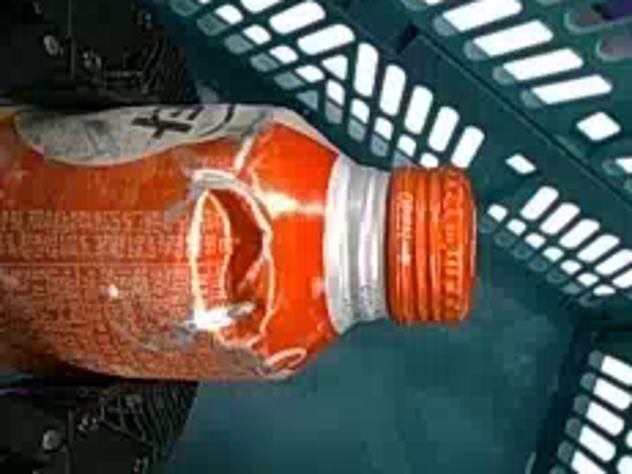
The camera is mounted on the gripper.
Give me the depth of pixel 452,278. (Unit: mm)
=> Close to 130 mm.
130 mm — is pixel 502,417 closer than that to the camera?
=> nope
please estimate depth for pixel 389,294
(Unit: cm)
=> 13.5 cm, roughly.
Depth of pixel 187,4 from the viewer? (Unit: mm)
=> Roughly 272 mm from the viewpoint.
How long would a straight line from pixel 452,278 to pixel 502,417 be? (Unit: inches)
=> Best guess: 8.6 in.
